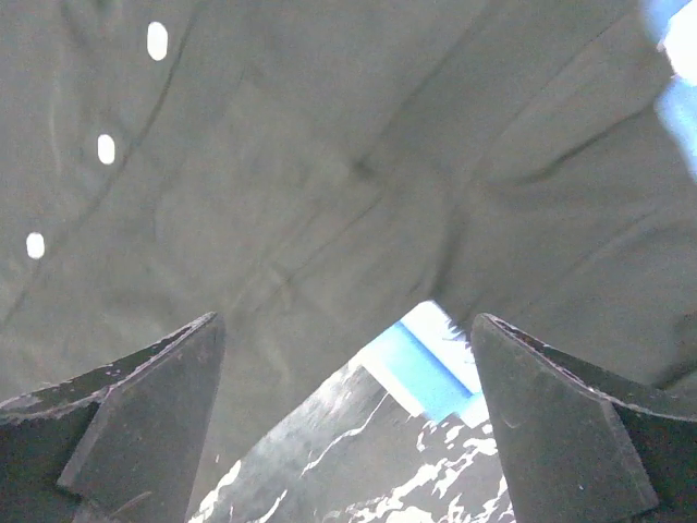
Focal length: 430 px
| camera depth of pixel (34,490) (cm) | 6.1 |
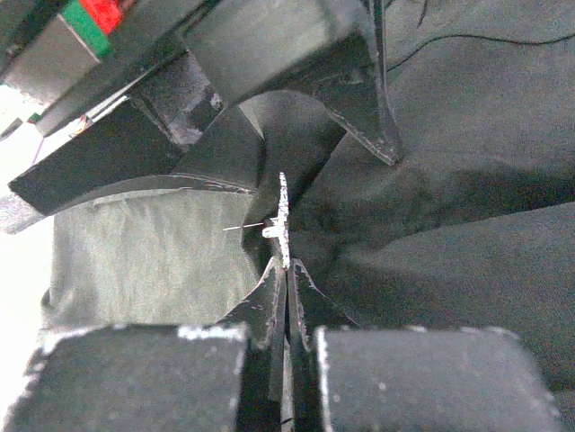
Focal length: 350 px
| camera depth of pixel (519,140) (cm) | 13.0 |
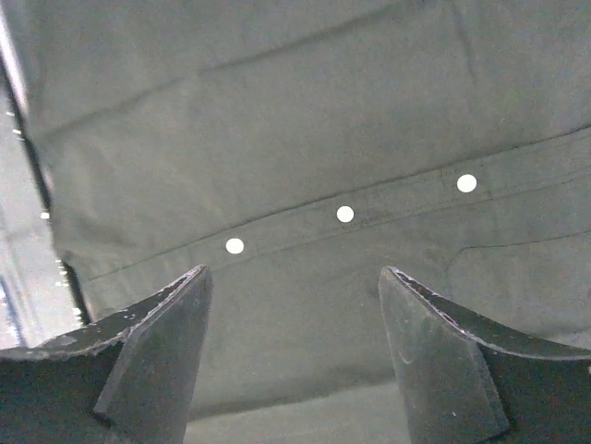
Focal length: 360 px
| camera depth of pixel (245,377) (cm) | 30.1 |
